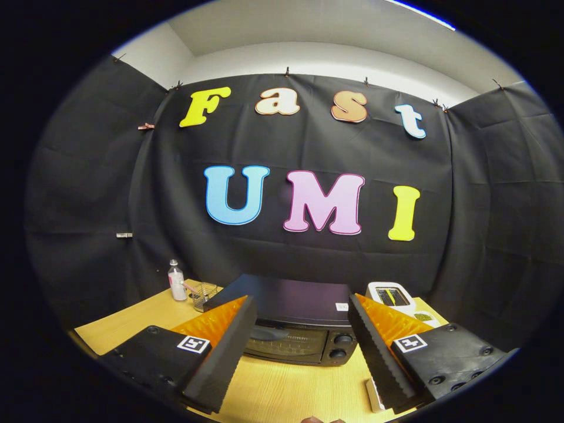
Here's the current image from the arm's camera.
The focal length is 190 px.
**In this picture, how far from the camera is the small dish at (x=424, y=317)?**
43cm

**Please report how much more distance separates the camera from the screen at (x=388, y=294) than from the black toaster oven at (x=296, y=319).**
15cm

**depth of the point at (x=411, y=126)**
82cm

**So how far away from us is the point at (x=198, y=298) in this picture?**
62cm

**Estimate the distance between the camera and the point at (x=418, y=234).**
80cm

**Taking depth into account, what's the distance between the point at (x=338, y=343) and the point at (x=381, y=153)?**
93cm

